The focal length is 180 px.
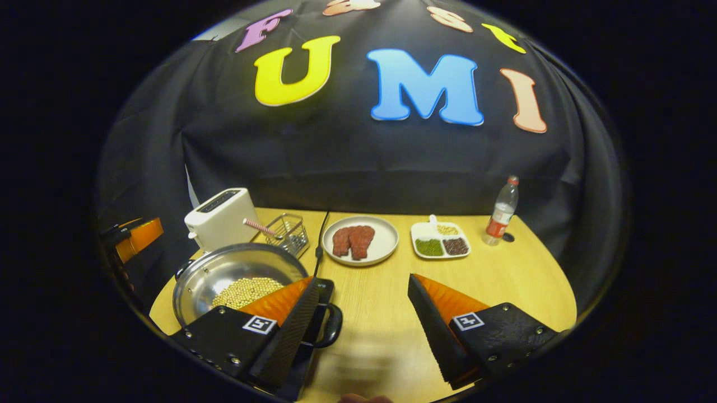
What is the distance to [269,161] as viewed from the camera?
1.821ft

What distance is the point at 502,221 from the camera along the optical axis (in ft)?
1.223

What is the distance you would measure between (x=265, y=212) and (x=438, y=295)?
0.691 meters

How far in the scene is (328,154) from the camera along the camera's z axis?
53.7cm

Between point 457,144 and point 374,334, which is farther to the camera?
point 457,144

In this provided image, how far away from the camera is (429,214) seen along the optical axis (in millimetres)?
601

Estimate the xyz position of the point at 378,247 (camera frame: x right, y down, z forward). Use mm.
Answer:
(51, 126, 469)

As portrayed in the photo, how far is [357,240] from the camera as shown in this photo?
1.514ft

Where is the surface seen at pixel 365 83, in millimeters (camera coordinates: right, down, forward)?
(18, -416, 419)

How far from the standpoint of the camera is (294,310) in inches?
3.39

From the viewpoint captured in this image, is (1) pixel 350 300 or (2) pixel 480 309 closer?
(2) pixel 480 309

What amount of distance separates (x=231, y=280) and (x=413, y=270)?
0.414 metres

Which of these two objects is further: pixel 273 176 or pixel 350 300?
pixel 273 176

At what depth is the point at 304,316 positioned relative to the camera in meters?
0.094

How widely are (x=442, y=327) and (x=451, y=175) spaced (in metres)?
0.545

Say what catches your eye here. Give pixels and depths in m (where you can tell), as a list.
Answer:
- toaster [221,218]: 0.349 m
- dark induction cooktop [322,294]
- table [504,280]
- pot [238,280]: 0.281 m

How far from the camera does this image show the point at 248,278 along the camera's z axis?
291 mm

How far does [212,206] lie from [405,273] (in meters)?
0.538
